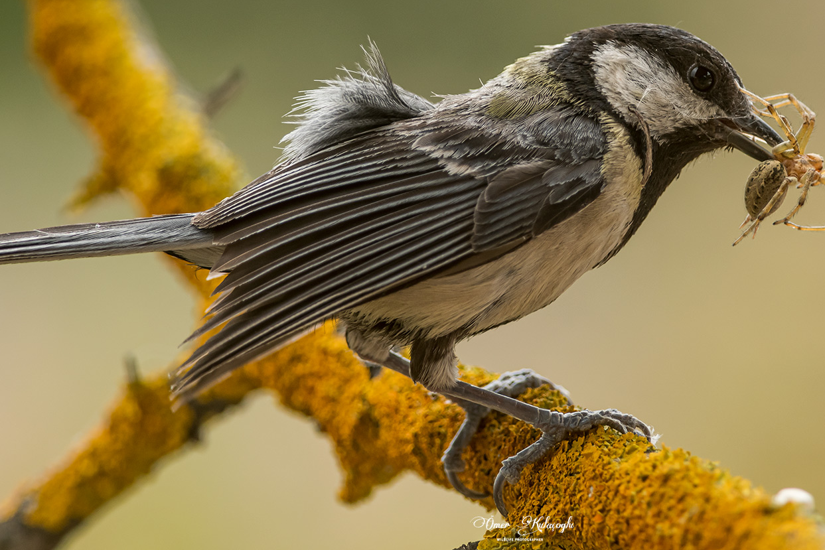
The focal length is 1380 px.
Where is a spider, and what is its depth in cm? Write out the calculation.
Position in the image: (787, 170)
Edge pixels: (786, 225), (790, 93)
Apparent size = sqrt((790 - 786)^2 + (225 - 93)^2) = 132 px
Real size: about 2.0 cm
Depth = focal length * real size / apparent size = 1380 * 2.0 / 132 = 20.9 cm
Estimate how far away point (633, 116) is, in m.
0.22
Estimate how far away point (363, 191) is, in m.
0.21
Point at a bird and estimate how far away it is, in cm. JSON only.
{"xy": [431, 215], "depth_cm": 20.3}
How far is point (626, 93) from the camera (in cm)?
21.7
